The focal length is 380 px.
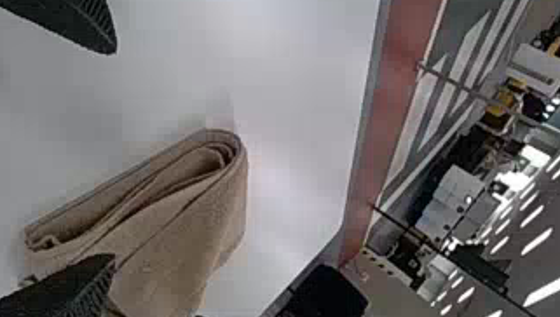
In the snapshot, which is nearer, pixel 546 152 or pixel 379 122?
pixel 379 122

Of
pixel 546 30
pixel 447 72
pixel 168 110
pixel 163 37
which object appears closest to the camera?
pixel 163 37

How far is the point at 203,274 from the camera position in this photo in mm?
383

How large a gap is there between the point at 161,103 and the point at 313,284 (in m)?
4.263

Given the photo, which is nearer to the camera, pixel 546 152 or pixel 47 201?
pixel 47 201

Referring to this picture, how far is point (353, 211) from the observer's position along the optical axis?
452.5cm

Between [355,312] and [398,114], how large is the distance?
2179 millimetres

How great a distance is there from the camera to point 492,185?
7.389 metres

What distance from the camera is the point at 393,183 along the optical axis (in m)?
5.266

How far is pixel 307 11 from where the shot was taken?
36.4 cm

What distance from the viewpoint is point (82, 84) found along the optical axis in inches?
9.18

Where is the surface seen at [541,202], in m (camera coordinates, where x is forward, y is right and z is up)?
(6.353, 4.338, -0.738)

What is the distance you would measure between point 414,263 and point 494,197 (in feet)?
6.466

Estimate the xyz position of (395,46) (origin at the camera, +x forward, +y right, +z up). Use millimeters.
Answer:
(2735, 829, 814)

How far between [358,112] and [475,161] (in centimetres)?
776.2

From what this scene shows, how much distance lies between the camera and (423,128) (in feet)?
15.517

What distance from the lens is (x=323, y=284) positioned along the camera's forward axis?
4.281 metres

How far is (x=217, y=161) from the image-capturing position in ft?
1.188

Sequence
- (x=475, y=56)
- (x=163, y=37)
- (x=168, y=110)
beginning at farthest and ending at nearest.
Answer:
(x=475, y=56), (x=168, y=110), (x=163, y=37)

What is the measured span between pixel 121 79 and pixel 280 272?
0.656 metres

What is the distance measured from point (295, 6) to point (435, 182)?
7830mm

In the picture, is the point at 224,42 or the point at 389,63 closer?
the point at 224,42

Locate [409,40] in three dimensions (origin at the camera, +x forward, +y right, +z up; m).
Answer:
(2.858, 0.972, 0.890)
